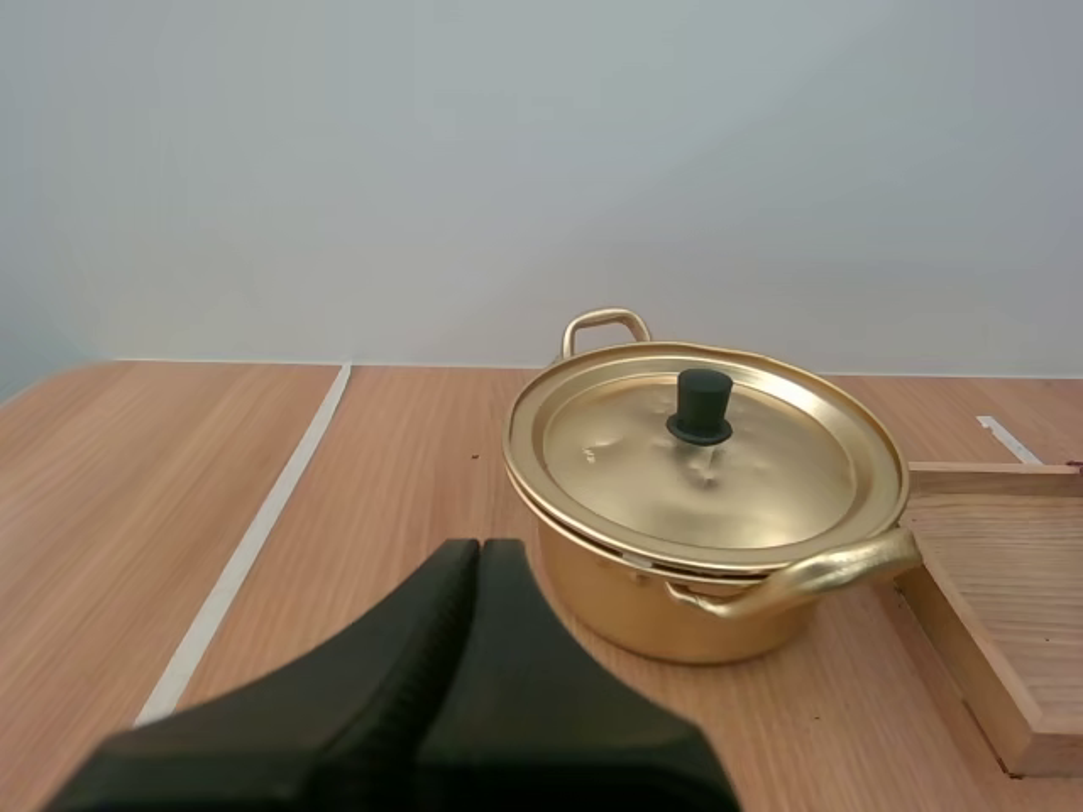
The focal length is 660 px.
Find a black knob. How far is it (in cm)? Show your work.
Position in the image: (703, 408)
Opposite edges: (699, 445), (701, 369)
Size in pixels = sqrt((701 - 699)**2 + (445 - 369)**2) = 76 px
Actual size ~ 3.2 cm
Distance from the camera = focal length * actual size / size in pixels = 660 * 3.2 / 76 = 27.8 cm
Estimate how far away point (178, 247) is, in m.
0.45
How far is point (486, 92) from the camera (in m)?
0.40
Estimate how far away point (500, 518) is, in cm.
34.8
